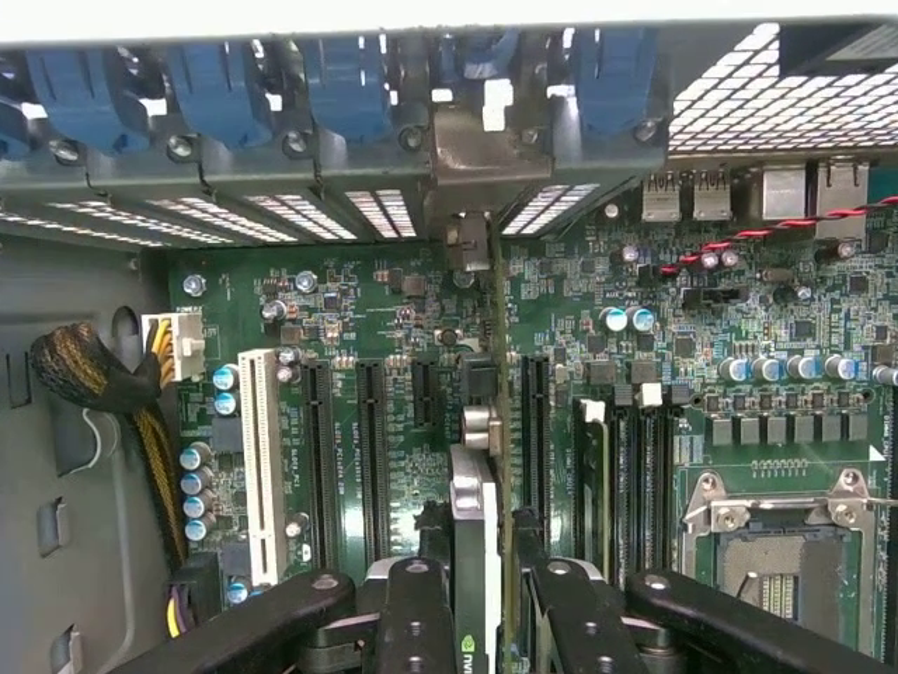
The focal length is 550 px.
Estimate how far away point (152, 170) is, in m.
0.10
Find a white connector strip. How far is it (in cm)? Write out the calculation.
Location: (257, 364)
Edge pixels: (244, 468), (281, 466)
Span in pixels = √((281 − 244)² + (468 − 466)²) = 37 px
Actual span ≈ 1.3 cm
Distance from the camera = focal length × actual span ÷ span in pixels = 550 × 1.3 ÷ 37 = 19.3 cm
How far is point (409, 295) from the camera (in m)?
0.21
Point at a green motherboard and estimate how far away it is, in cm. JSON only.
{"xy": [382, 326], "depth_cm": 20.7}
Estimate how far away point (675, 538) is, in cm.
21.4
